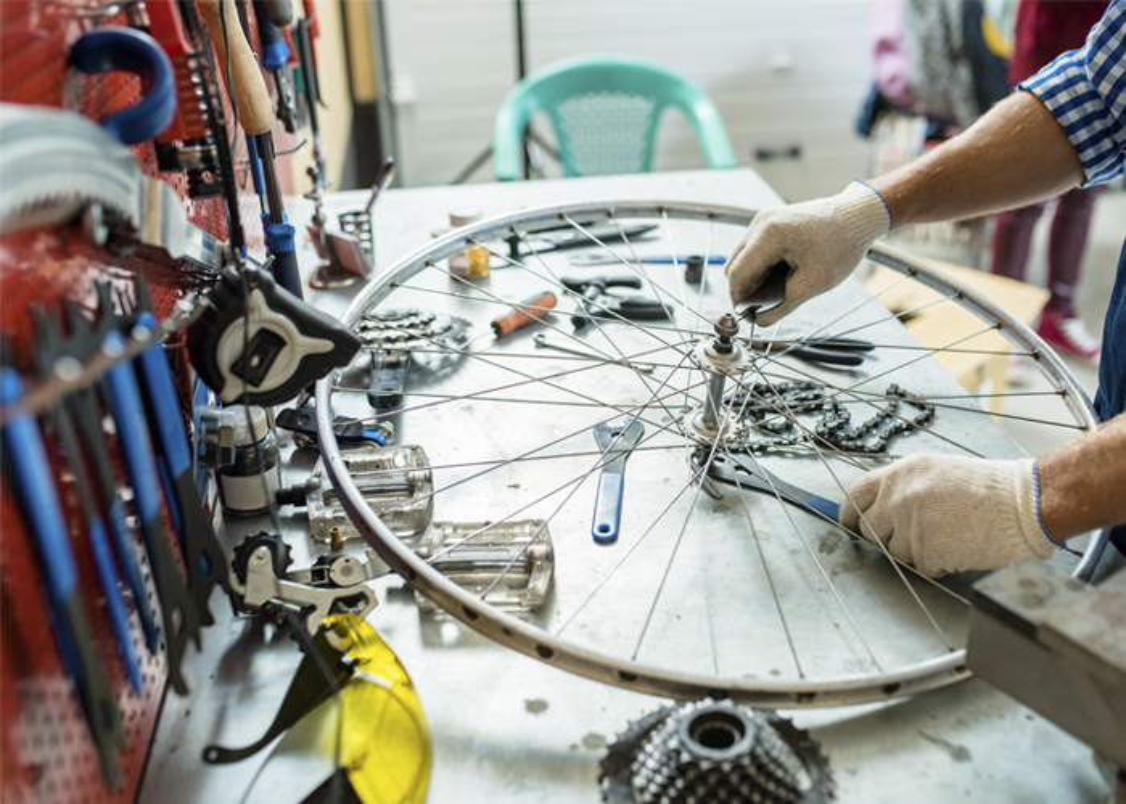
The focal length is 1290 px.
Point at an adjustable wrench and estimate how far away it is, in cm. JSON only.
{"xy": [612, 476], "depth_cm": 97.9}
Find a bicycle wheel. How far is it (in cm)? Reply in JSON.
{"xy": [697, 422], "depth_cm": 101.2}
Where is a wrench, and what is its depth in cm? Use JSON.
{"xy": [592, 356], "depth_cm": 112.7}
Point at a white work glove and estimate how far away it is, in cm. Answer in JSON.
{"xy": [951, 512], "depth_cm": 85.6}
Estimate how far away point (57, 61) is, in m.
0.714
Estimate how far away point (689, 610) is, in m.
0.869
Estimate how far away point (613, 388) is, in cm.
110.2
